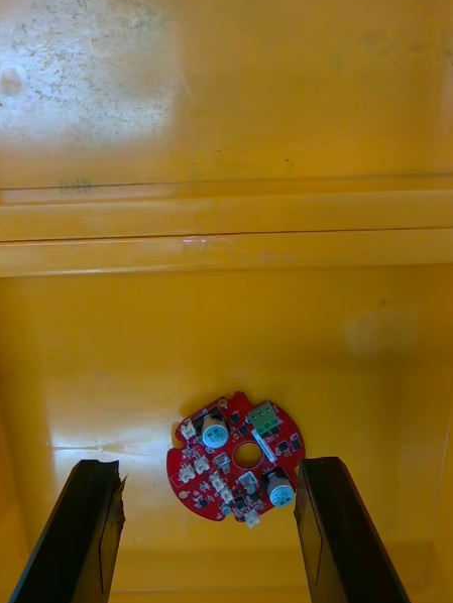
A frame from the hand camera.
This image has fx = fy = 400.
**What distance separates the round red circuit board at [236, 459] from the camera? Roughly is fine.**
I'd say 27 centimetres.

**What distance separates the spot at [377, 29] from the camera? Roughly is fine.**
I'd say 20 centimetres.

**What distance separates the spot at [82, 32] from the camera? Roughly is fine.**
I'd say 19 centimetres.

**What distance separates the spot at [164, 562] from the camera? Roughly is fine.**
I'd say 31 centimetres.

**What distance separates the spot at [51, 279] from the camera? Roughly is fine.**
I'd say 23 centimetres.

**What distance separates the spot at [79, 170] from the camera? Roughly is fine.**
I'd say 21 centimetres.

